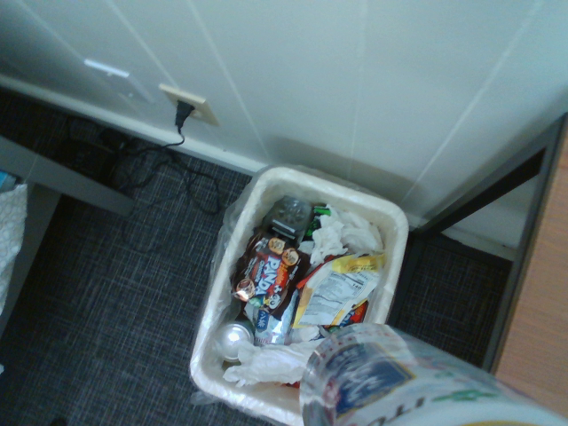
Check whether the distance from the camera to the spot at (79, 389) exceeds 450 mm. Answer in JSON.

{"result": true}

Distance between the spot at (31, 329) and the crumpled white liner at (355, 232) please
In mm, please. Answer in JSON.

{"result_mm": 704}

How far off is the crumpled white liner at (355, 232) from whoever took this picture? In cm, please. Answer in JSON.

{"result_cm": 78.4}

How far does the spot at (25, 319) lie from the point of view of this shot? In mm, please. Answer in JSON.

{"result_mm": 1082}

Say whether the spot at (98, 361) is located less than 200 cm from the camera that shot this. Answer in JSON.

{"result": true}

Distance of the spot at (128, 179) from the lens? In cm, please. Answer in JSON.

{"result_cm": 110.8}

